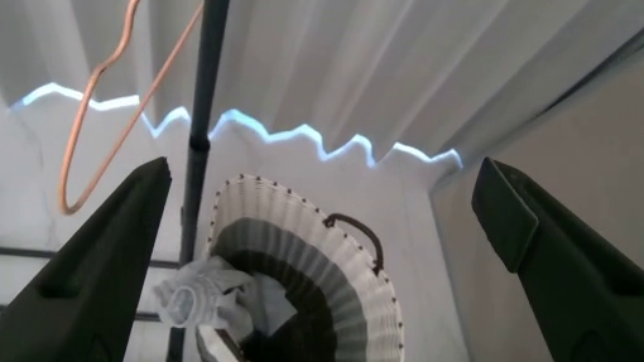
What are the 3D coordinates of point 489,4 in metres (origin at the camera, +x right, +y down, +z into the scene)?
(0.390, -0.417, 0.987)

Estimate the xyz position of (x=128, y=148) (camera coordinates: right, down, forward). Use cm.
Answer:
(-60.3, -10.2, 122.0)

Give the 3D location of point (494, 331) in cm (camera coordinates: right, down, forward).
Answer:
(49.1, 43.2, 120.8)

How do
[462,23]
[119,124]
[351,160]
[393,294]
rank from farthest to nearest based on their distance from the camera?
[351,160]
[119,124]
[462,23]
[393,294]

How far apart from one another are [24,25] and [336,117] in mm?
915

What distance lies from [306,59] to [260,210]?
18.69 inches

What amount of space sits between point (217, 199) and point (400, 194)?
33.76 inches

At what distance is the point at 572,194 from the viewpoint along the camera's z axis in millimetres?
1077

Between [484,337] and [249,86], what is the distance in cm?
102.6

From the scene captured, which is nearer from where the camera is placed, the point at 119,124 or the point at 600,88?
the point at 600,88

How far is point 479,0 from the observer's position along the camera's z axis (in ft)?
3.216

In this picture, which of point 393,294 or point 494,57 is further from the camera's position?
point 494,57

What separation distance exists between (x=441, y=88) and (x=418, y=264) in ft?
1.850

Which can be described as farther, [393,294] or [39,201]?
[39,201]

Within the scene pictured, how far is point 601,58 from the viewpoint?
1.187 metres

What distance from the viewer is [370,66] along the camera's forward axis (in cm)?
113.6

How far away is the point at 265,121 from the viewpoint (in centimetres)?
138.0

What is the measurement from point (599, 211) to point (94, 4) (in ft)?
4.319

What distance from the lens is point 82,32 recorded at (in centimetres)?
100.6

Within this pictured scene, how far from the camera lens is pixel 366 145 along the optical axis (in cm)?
151.5

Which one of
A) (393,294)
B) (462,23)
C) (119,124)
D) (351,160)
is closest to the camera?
(393,294)

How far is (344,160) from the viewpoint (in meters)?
1.472

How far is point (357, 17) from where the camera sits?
3.399 ft
